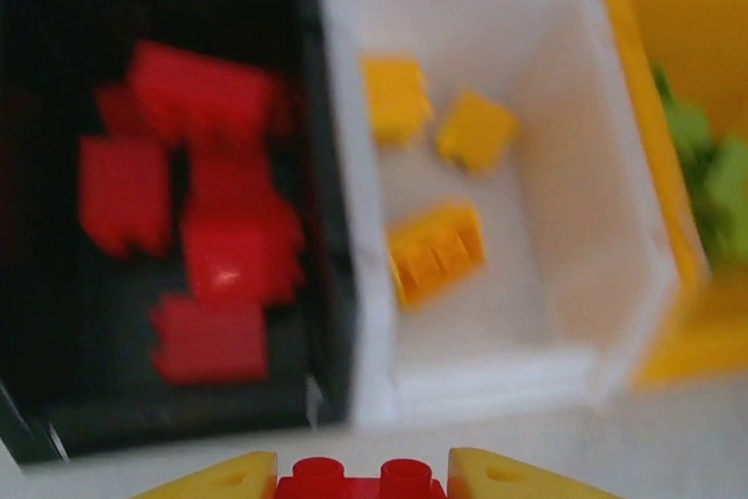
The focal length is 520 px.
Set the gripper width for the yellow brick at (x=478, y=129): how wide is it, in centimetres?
3.2 centimetres.
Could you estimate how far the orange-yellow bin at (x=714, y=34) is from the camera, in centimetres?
25.7 centimetres.
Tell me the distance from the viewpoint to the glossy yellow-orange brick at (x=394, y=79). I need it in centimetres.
24.2 centimetres.
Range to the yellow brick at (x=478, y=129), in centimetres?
25.2 centimetres.
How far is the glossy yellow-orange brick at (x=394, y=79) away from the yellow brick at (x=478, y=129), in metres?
0.048 metres.
